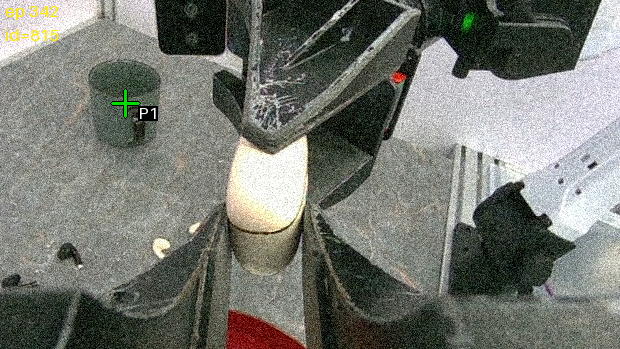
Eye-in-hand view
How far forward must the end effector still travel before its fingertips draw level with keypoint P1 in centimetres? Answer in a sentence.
The approach-axis offset between the TCP and keypoint P1 is 30.9 centimeters.

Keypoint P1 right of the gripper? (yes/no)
No.

